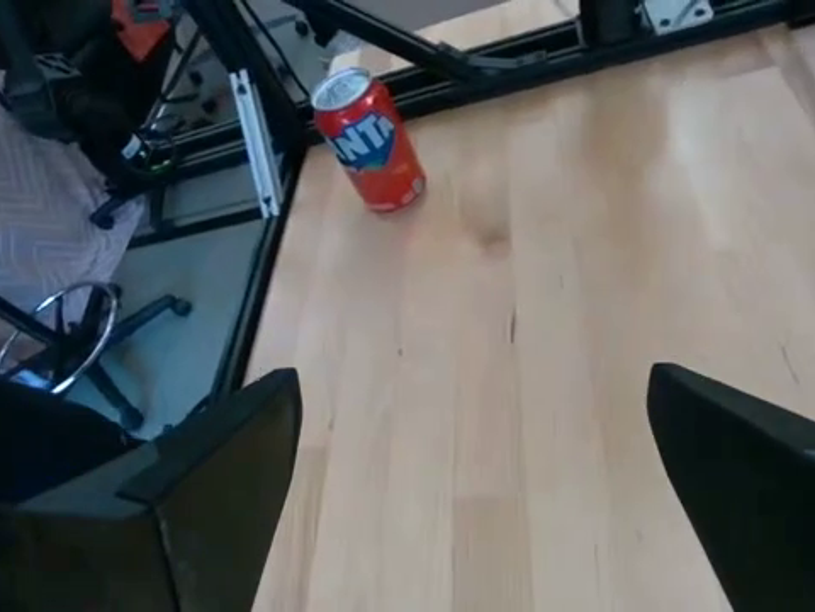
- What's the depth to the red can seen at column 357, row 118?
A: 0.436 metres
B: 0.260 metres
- A
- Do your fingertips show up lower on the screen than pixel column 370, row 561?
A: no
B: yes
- A
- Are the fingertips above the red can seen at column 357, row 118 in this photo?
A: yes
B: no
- B
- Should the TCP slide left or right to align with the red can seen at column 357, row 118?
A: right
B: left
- B
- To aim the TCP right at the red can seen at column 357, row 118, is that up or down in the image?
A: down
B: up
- B
